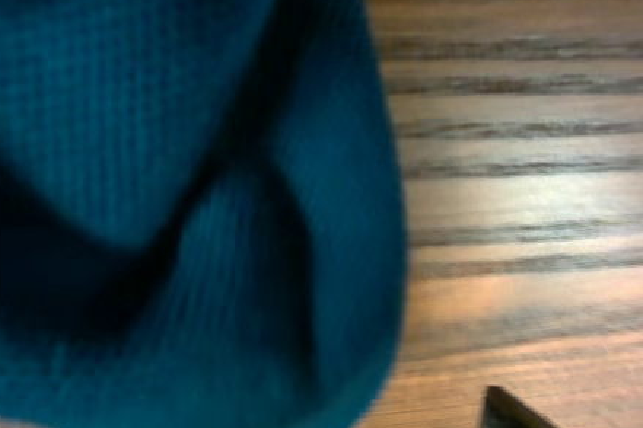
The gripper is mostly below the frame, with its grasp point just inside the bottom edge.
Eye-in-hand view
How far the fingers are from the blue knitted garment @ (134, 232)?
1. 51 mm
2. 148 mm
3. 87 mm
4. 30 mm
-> 1
